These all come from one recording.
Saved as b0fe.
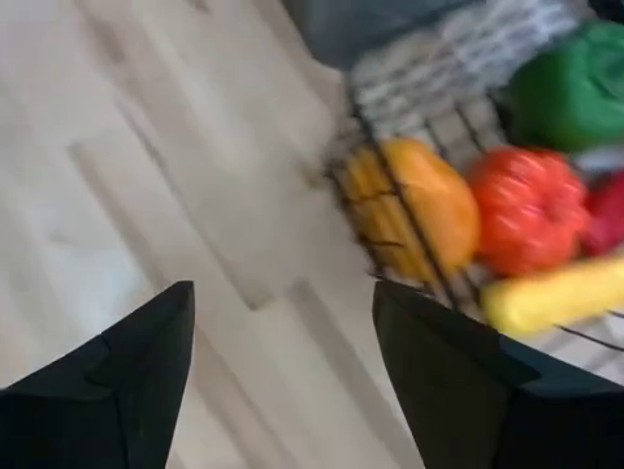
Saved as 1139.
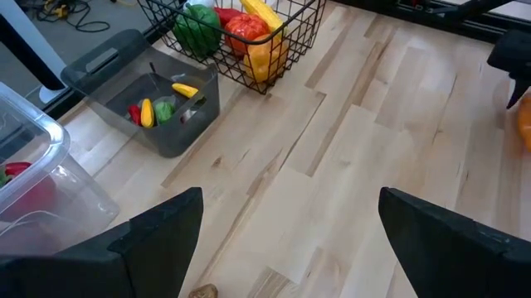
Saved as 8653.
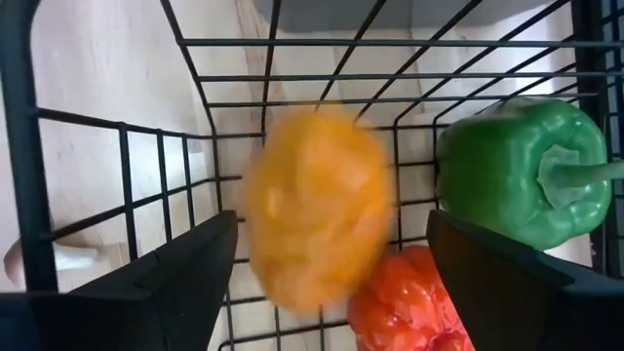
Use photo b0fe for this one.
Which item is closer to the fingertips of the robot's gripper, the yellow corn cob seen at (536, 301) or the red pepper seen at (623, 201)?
The yellow corn cob
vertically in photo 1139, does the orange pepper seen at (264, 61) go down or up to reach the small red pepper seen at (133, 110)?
Down
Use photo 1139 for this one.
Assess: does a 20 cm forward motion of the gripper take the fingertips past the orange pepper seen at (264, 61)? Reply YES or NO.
NO
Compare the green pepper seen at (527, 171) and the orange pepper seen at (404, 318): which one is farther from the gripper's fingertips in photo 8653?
The green pepper
